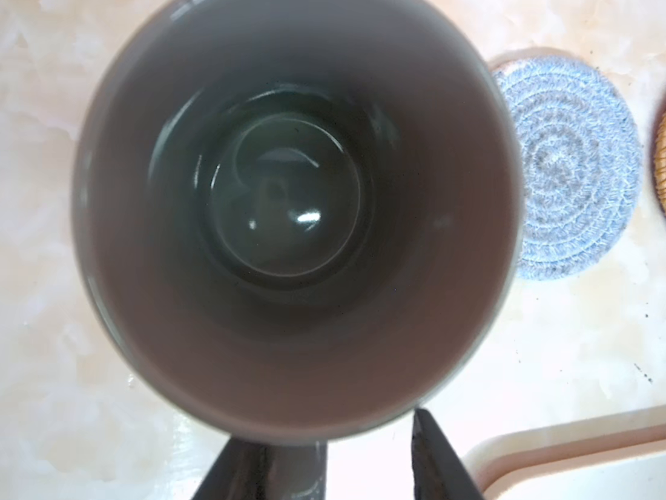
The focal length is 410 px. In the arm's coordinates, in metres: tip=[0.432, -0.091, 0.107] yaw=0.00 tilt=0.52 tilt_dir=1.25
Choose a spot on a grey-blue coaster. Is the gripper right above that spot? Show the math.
Grey-blue coaster: at (571, 113)
Going straight down, the gripper lands at: (305, 317)
Error right in the image ~ 0.133 m
Error up in the image ~ 0.092 m
Image right, in the arm's axes = (cos(yaw), sin(yaw)) = (cos(0.00), sin(0.00)) = (1.000, 0.000)
Image up, in the arm's axes = (-sin(yaw), cos(yaw)) = (0.000, 1.000)
Move = error right * image right + error up * image up = 0.133 * (1.000, 0.000) + 0.092 * (0.000, 1.000) = (0.133, 0.092) m
Goal = tip + move = (0.432, -0.091) + (0.133, 0.092) = (0.565, 0.001) m
Distance to move = sqrt(0.133**2 + 0.092**2) = 0.162 m
Lined up (within 0.02 m)? 0.162 >= 0.02, so no
